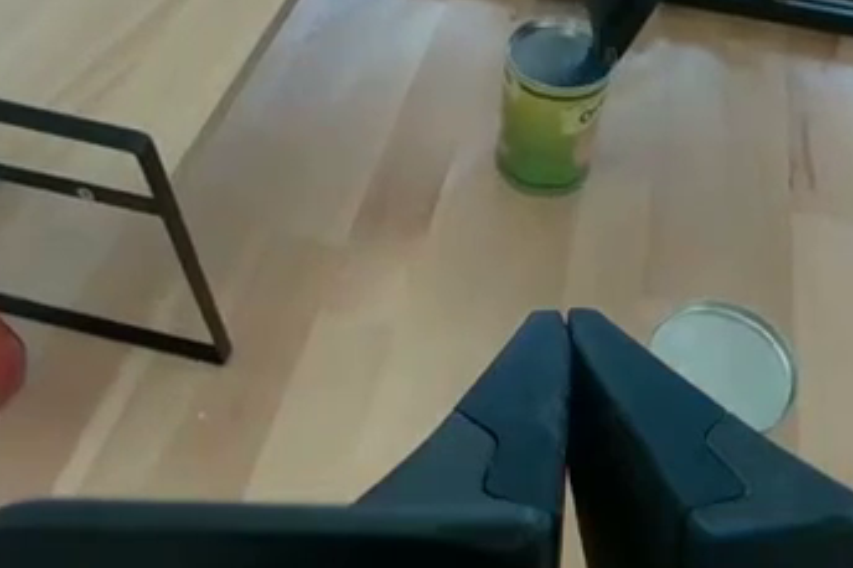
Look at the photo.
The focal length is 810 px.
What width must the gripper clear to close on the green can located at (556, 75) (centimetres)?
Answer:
Something like 5.9 cm.
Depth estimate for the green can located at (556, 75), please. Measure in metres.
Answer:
The camera is 0.486 m from the green can located at (556, 75).
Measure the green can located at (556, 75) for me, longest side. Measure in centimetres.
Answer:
Probably 11.2 cm.
